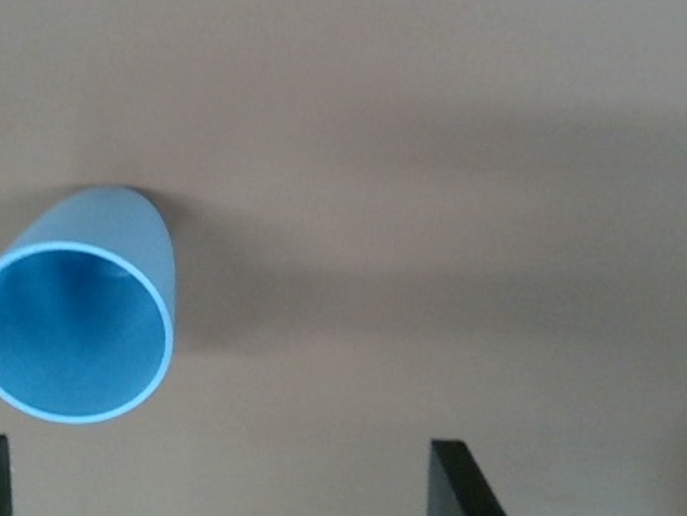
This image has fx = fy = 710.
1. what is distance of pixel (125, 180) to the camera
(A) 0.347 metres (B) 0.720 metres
A
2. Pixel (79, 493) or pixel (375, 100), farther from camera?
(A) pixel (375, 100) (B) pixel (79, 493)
B
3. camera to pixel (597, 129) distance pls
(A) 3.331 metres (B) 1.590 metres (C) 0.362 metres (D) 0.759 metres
C
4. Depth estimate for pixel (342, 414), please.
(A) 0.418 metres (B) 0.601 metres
A
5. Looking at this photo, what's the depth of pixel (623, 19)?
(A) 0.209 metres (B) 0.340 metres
B
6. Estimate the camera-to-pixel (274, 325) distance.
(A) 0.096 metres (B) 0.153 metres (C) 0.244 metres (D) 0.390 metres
D
